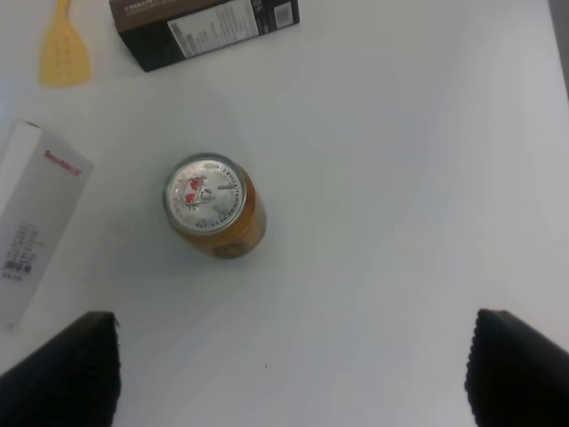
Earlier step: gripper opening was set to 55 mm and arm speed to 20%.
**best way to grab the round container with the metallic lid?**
Close the jaws around its sides and lift it straight up, keeping it upright.

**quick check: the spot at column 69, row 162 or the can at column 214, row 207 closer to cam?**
the can at column 214, row 207

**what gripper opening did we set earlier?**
The gripper opening was set to 55 mm.

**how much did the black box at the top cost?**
I can't tell its price from the photo.

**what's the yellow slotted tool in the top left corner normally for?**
It looks like a spatula, normally used for flipping or lifting food.

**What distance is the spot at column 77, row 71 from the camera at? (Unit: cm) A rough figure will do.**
about 51 centimetres

